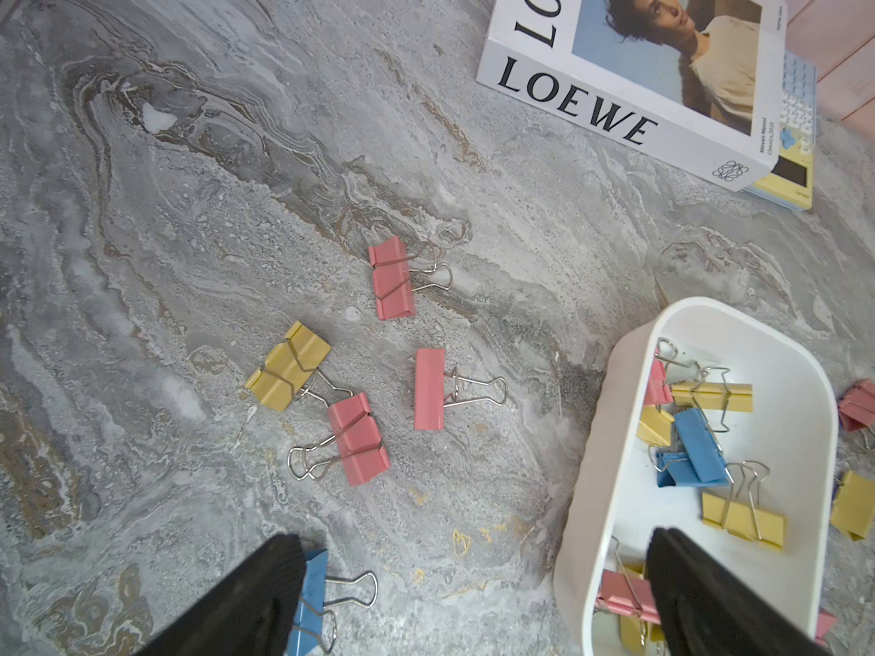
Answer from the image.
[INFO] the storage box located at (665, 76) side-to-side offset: right: 6.2 inches
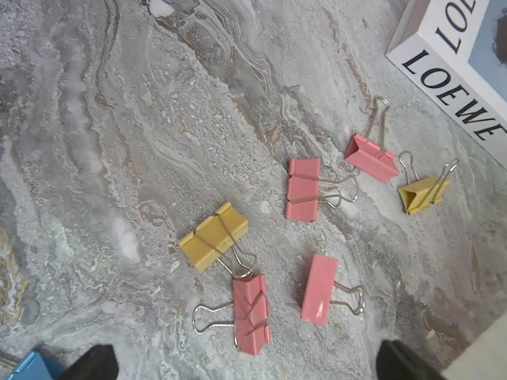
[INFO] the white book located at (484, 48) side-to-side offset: right: 9.8 inches
